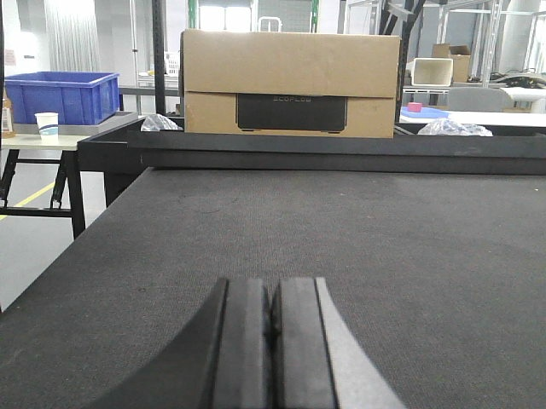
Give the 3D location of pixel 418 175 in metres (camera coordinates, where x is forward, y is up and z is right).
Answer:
(0.880, 0.021, 0.323)

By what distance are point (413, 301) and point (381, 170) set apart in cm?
51.1

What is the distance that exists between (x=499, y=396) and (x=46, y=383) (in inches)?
13.04

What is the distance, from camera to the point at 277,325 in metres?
0.091

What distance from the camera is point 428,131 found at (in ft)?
3.434

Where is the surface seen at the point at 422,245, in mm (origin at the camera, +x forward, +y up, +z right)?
(557, -79, 210)

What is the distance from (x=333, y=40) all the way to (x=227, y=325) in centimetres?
86.1

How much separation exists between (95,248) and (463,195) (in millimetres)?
628

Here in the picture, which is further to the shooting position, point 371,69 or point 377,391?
point 371,69

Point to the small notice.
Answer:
(9, 58)

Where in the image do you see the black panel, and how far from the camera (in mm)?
(290, 113), 879 mm

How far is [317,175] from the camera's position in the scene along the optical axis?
2.866ft

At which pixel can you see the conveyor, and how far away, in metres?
(341, 221), 0.630 metres

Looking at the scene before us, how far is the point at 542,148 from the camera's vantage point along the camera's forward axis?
2.966 ft

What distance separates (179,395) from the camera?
68 mm

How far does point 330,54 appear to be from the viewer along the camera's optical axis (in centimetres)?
86.5

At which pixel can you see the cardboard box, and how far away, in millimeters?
(290,60), 861 millimeters

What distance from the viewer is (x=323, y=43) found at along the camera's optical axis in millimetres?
862

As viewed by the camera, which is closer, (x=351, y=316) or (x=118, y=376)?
(x=118, y=376)

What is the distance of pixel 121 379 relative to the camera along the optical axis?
0.318 m

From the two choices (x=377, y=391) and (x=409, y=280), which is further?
(x=409, y=280)
